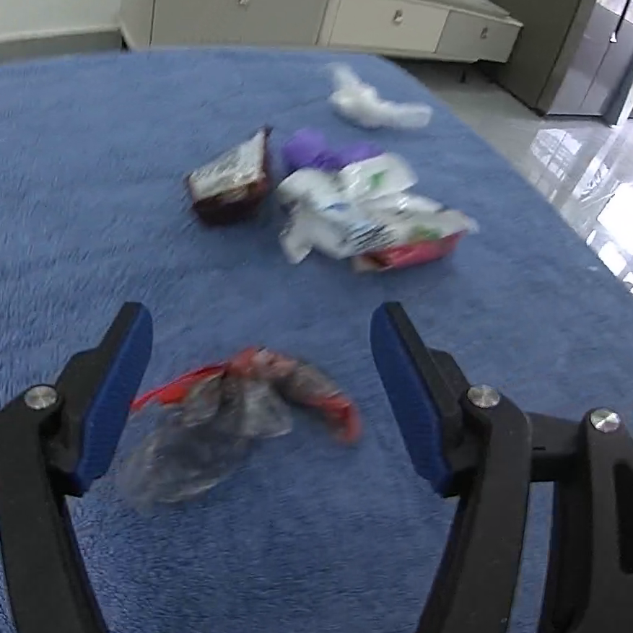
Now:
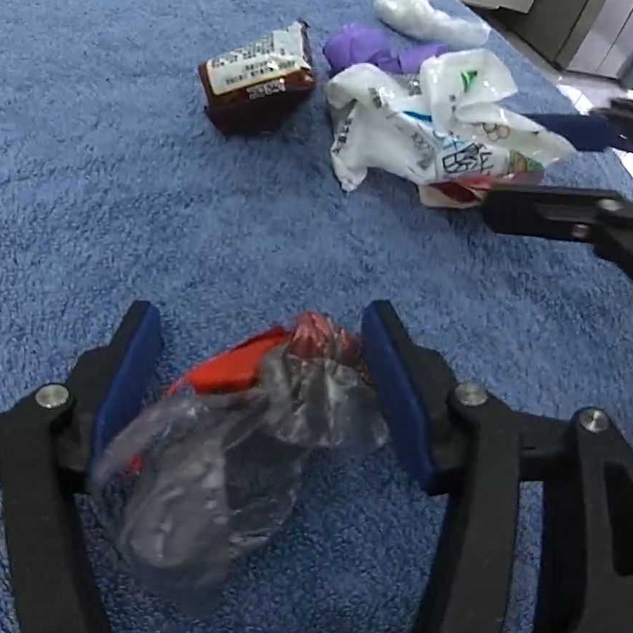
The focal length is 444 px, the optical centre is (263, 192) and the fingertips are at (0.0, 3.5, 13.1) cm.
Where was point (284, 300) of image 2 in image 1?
[249, 338]
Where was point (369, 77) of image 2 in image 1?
[306, 181]
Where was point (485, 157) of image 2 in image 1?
[386, 236]
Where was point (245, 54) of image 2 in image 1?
[218, 167]
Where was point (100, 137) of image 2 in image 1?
[118, 229]
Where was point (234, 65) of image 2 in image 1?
[209, 179]
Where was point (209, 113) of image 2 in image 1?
[196, 209]
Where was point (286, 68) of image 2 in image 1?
[246, 179]
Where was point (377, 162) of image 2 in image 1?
[314, 242]
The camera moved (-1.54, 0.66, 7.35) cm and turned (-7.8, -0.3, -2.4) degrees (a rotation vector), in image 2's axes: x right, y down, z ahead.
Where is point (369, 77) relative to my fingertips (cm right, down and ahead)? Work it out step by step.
In image 1: (306, 181)
Lens distortion: too large to triangulate
Estimated depth ≈ 17.2 cm
Right of the camera ≈ 4.3 cm
Down from the camera ≈ -4.7 cm
From the fingertips = (right, down, depth) - fingertips = (4.3, -4.7, 17.2) - (0.0, 3.5, 13.1) = (4.3, -8.2, 4.1) cm
Between the fingers? no
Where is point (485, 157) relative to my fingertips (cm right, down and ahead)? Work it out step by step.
In image 1: (386, 236)
Lens distortion: too large to triangulate
Estimated depth ≈ 14.5 cm
Right of the camera ≈ 8.0 cm
Down from the camera ≈ -1.3 cm
From the fingertips = (right, down, depth) - fingertips = (8.0, -1.3, 14.5) - (0.0, 3.5, 13.1) = (8.0, -4.8, 1.4) cm
Between the fingers? no
